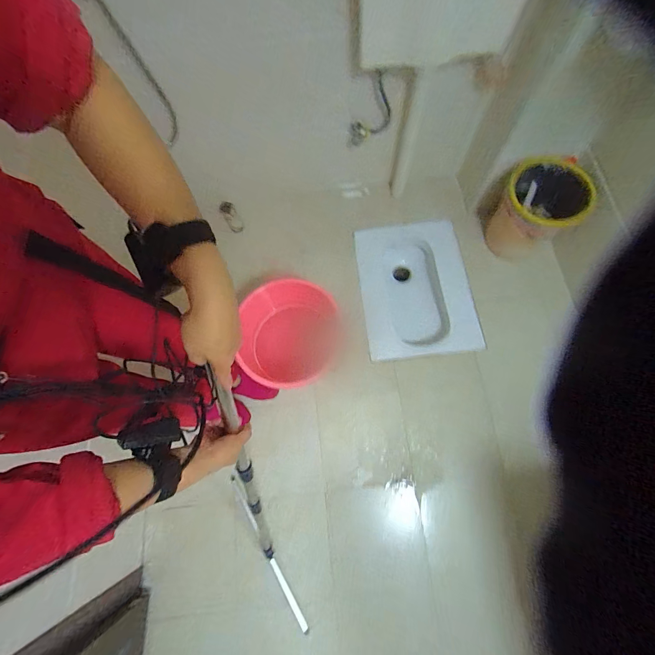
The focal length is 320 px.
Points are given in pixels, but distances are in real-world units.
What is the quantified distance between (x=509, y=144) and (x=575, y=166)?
0.22 metres

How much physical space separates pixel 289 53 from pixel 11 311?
1012mm

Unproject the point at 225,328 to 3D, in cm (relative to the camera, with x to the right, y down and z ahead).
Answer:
(-11.2, 0.1, 34.9)

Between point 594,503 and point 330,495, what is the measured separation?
76.6 centimetres

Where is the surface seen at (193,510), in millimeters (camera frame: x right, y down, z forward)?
(-426, 583, 1009)

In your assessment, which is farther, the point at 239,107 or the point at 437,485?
the point at 239,107

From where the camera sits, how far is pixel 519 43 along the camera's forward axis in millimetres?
808

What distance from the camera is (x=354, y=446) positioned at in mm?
1058

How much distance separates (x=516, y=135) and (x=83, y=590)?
1780 mm

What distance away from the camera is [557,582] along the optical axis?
86.3 centimetres

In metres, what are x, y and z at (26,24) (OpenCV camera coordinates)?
(-0.187, -0.187, 0.196)

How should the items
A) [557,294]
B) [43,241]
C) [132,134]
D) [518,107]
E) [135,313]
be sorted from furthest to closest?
[557,294] → [518,107] → [135,313] → [43,241] → [132,134]

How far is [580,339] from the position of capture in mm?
1089

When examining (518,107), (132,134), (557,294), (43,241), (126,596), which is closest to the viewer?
(132,134)

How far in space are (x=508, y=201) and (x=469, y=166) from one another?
8.03 inches

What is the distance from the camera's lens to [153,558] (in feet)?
3.14

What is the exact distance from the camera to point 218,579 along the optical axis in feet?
3.18

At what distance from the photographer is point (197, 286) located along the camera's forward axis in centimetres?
31.8

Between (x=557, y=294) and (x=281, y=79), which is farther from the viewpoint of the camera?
(x=557, y=294)

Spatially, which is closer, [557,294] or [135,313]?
[135,313]

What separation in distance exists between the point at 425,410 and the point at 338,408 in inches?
11.80

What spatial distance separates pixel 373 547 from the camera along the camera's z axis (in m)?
0.98

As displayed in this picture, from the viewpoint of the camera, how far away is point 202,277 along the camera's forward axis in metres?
0.32
